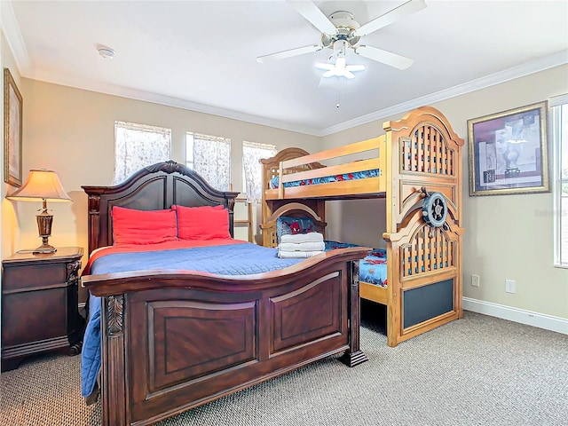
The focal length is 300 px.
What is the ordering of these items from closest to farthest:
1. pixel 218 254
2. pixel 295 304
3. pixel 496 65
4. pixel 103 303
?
pixel 103 303
pixel 295 304
pixel 218 254
pixel 496 65

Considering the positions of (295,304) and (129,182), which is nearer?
(295,304)

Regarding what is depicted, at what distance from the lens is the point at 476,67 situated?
302 centimetres

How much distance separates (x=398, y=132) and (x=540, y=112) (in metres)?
1.54

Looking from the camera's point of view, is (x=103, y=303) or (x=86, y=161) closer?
(x=103, y=303)

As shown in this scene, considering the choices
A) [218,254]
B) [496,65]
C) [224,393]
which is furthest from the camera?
[496,65]

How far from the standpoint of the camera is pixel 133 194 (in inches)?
131

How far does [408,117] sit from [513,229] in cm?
167

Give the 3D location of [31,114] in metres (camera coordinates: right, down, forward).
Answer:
(-2.50, -0.98, 3.01)

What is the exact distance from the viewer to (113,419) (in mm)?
1327

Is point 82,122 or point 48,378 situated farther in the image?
point 82,122

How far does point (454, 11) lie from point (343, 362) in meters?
2.62

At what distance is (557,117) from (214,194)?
11.9 ft

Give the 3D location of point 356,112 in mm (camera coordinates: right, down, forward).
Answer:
(1045, -1455, 4391)

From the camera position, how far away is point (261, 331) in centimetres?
178

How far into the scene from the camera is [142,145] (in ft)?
11.9

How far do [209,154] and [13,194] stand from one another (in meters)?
2.13

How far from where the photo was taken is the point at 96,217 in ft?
10.3

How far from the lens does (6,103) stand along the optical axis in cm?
231

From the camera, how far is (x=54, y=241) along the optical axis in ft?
10.2

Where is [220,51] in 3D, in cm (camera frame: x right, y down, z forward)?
(-56, -142, 268)

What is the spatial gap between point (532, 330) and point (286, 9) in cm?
346

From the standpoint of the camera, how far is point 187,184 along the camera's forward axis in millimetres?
3672
